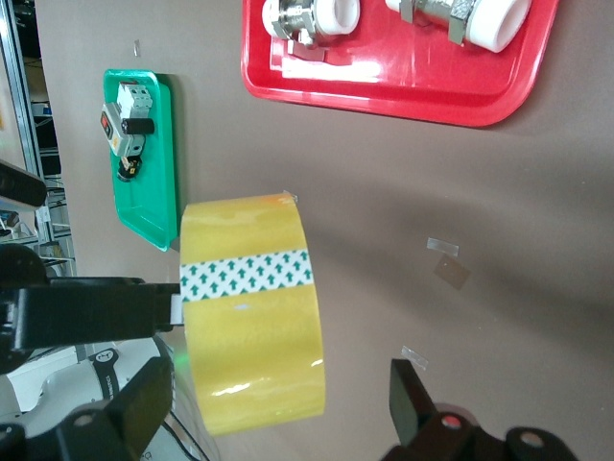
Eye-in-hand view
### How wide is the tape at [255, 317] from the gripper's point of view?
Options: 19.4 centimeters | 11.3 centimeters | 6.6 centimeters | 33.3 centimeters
6.6 centimeters

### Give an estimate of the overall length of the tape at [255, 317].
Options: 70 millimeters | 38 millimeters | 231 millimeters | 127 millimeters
127 millimeters

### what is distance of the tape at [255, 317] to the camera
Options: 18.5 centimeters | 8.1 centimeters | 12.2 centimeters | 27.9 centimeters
18.5 centimeters

